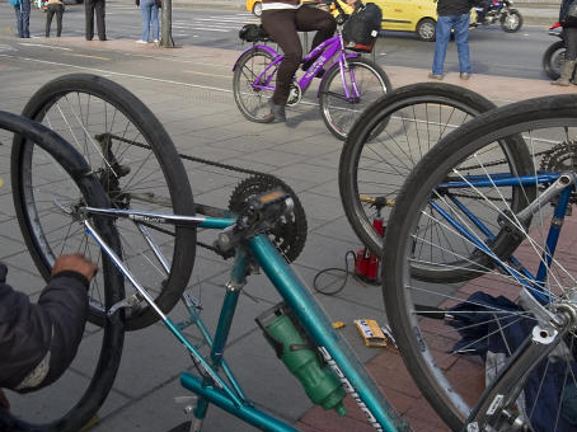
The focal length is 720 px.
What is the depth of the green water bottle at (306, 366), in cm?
185.5
